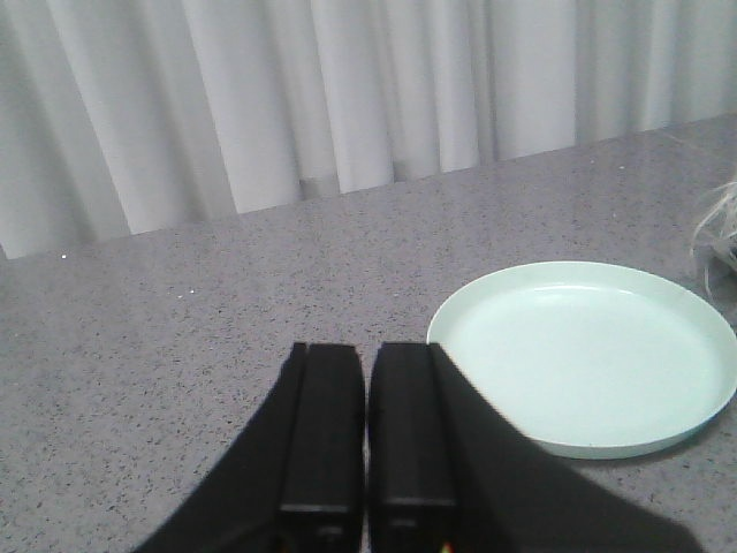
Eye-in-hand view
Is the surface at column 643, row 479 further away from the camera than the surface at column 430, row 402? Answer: Yes
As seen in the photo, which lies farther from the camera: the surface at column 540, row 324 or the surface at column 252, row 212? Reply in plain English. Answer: As for the surface at column 540, row 324 and the surface at column 252, row 212, the farther away is the surface at column 252, row 212.
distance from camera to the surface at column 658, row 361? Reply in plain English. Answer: The surface at column 658, row 361 is at a depth of 35.2 centimetres.
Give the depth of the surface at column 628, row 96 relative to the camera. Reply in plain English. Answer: From where the picture was taken, the surface at column 628, row 96 is about 71.9 centimetres away.
